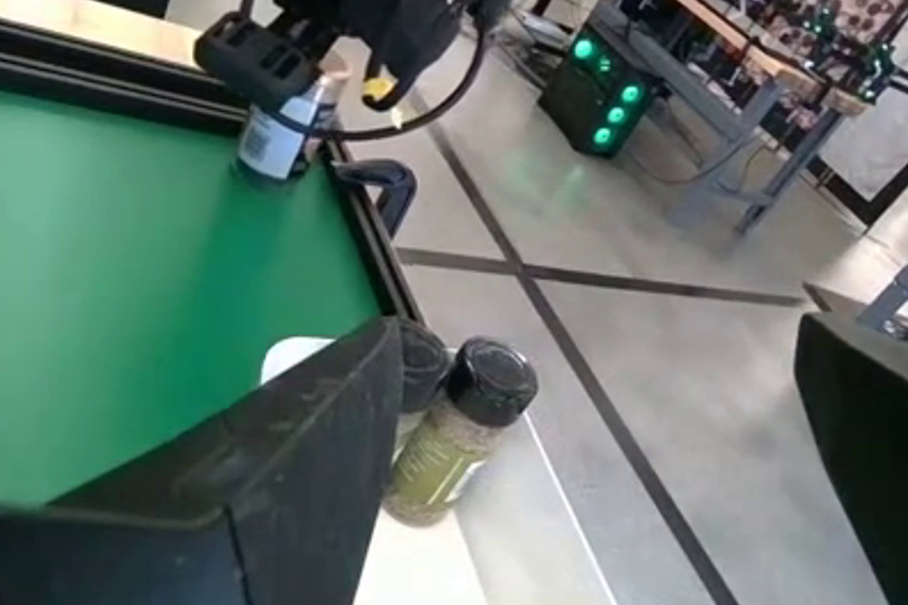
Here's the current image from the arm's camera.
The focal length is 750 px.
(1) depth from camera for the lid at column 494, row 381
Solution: 36.5 centimeters from the camera.
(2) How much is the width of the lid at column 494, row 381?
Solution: Close to 4.1 centimeters.
